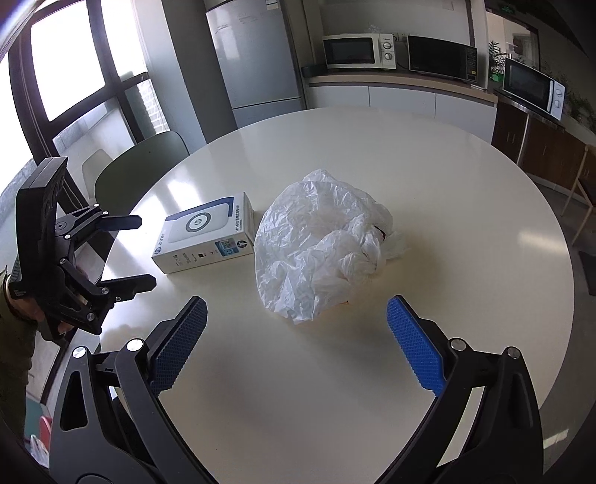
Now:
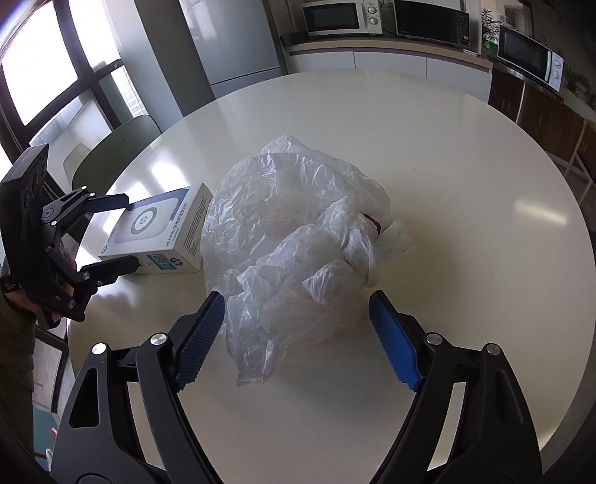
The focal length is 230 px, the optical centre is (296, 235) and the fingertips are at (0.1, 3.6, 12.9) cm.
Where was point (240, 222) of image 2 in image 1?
[293, 225]
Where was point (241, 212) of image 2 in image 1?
[293, 219]
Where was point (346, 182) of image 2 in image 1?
[363, 204]
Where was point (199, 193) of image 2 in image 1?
[244, 199]
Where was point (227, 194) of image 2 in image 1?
[280, 206]
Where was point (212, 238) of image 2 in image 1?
[267, 237]
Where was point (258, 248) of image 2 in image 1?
[305, 243]
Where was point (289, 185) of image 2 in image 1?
[325, 204]
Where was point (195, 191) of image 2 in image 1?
[241, 197]
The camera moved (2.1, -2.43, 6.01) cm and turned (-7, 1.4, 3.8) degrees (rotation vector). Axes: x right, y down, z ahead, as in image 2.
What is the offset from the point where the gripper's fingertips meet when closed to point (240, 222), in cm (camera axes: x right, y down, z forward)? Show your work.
In image 1: (293, 225)
Lens distortion: small
Without the rotation = (293, 225) rotated by (7, -1.4, -3.8) degrees = (286, 197)
Shift in x = 286 - 240 = 46 px
Pixels from centre = 286 - 296 = -10 px
Depth = (focal length * move right - pixels from centre * move ahead) / shift = (230 * 2.1 - (-10) * 6.01) / 46 = (483 - (-60.1)) / 46 = 543.1 / 46 = 11.8 cm
Right of the camera = (x - centre x) * depth / focal length = (240 - 296) * 11.8 / 230 = -2.9 cm
Down from the camera = (y - centre y) * depth / focal length = (222 - 235) * 11.8 / 230 = -0.7 cm
Offset = (right, down, depth) - fingertips = (-2.9, -0.7, 11.8) - (0.1, 3.6, 12.9) = (-3.0, -4.3, -1.1) cm
If I closed now, would that point be between the fingertips? no
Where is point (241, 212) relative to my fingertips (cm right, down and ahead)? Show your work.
In image 1: (293, 219)
Lens distortion: small
Without the rotation = (293, 219) rotated by (7, -1.4, -3.8) degrees = (285, 191)
Shift in x = 285 - 241 = 44 px
Pixels from centre = 285 - 296 = -11 px
Depth = (focal length * move right - pixels from centre * move ahead) / shift = (230 * 2.1 - (-11) * 6.01) / 44 = (483 - (-66.11)) / 44 = 549.11 / 44 = 12.5 cm
Right of the camera = (x - centre x) * depth / focal length = (241 - 296) * 12.5 / 230 = -3.0 cm
Down from the camera = (y - centre y) * depth / focal length = (212 - 235) * 12.5 / 230 = -1.2 cm
Offset = (right, down, depth) - fingertips = (-3.0, -1.2, 12.5) - (0.1, 3.6, 12.9) = (-3.1, -4.8, -0.4) cm
If I closed now, would that point be between the fingertips? no
